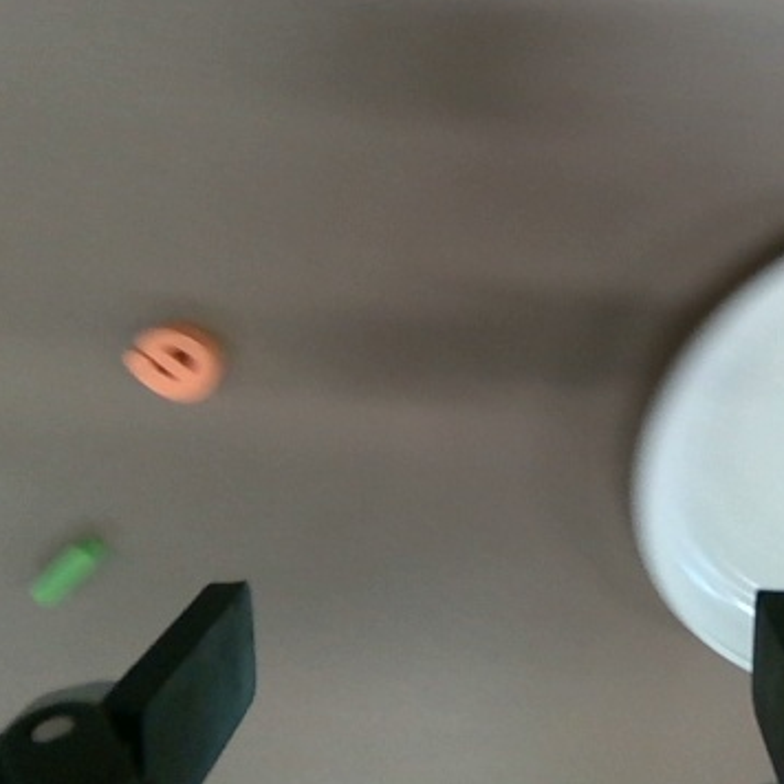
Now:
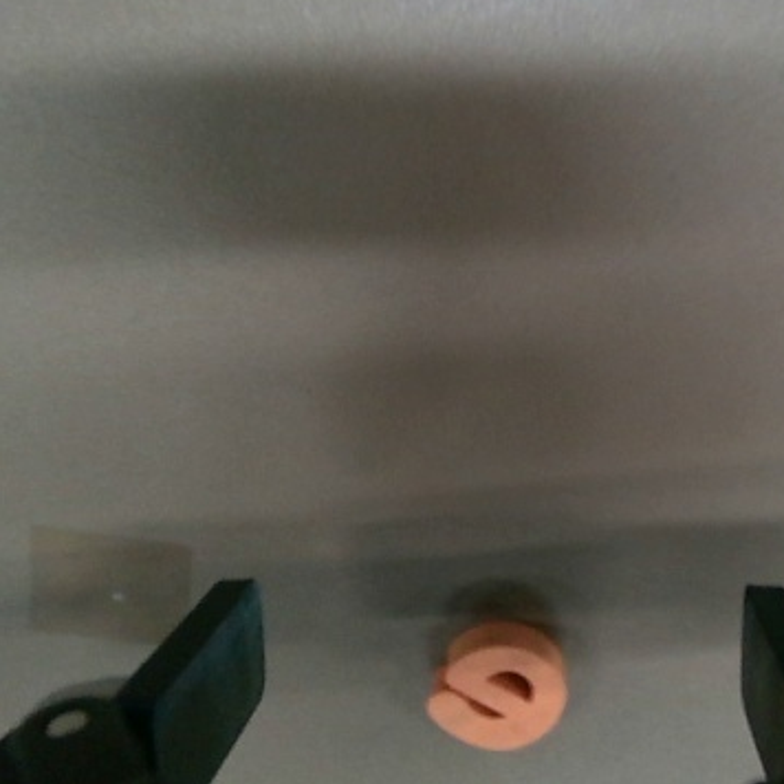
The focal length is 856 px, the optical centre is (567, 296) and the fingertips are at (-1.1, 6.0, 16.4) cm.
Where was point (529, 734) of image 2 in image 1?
[188, 391]
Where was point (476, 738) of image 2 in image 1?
[155, 386]
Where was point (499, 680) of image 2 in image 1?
[173, 353]
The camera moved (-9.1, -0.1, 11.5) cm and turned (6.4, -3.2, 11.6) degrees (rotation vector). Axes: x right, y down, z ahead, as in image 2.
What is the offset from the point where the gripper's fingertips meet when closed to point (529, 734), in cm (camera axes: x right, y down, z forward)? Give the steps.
In image 1: (188, 391)
Lens distortion: small
Without the rotation = (188, 391) rotated by (-6.4, 3.2, -11.6) degrees = (272, 556)
Disparity in x = 272 - 529 = -257 px
Pixels from centre = 272 - 567 = -295 px
Depth = (focal length * move right - pixels from centre * move ahead) / disparity = (856 * (-9.1) - (-295) * 11.5) / (-257) = (-7789.6 - (-3392.5)) / (-257) = -4397.1 / (-257) = 17.1 cm
Right of the camera = (x - centre x) * depth / focal length = (529 - 567) * 17.1 / 856 = -0.8 cm
Down from the camera = (y - centre y) * depth / focal length = (734 - 296) * 17.1 / 856 = 8.7 cm
Offset = (right, down, depth) - fingertips = (-0.8, 8.7, 17.1) - (-1.1, 6.0, 16.4) = (0.3, 2.7, 0.7) cm
Would closing now pinch that exact spot? no
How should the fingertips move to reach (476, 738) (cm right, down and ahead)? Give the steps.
In image 1: (155, 386)
Lens distortion: small
Without the rotation = (155, 386) rotated by (-6.4, 3.2, -11.6) degrees = (239, 557)
Disparity in x = 239 - 476 = -237 px
Pixels from centre = 239 - 567 = -328 px
Depth = (focal length * move right - pixels from centre * move ahead) / disparity = (856 * (-9.1) - (-328) * 11.5) / (-237) = (-7789.6 - (-3772)) / (-237) = -4017.6 / (-237) = 17.0 cm
Right of the camera = (x - centre x) * depth / focal length = (476 - 567) * 17.0 / 856 = -1.8 cm
Down from the camera = (y - centre y) * depth / focal length = (738 - 296) * 17.0 / 856 = 8.8 cm
Offset = (right, down, depth) - fingertips = (-1.8, 8.8, 17.0) - (-1.1, 6.0, 16.4) = (-0.7, 2.8, 0.6) cm
Would closing now pinch that exact spot? no
